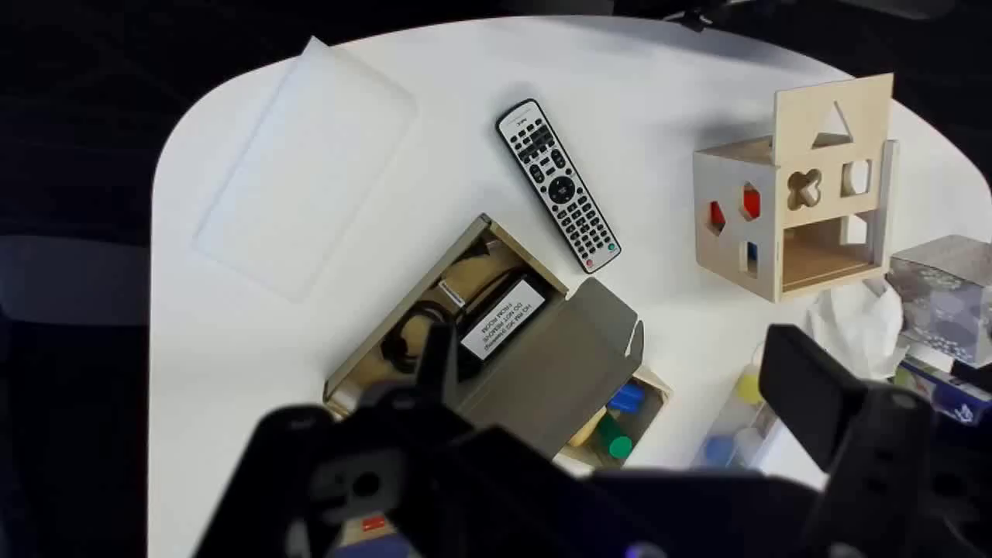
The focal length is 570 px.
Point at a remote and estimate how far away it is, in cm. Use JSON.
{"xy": [525, 130], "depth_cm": 58.0}
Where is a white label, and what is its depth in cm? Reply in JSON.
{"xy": [521, 301], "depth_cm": 62.0}
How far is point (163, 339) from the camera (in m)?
0.575
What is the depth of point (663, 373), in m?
0.748
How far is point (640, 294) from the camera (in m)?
0.702
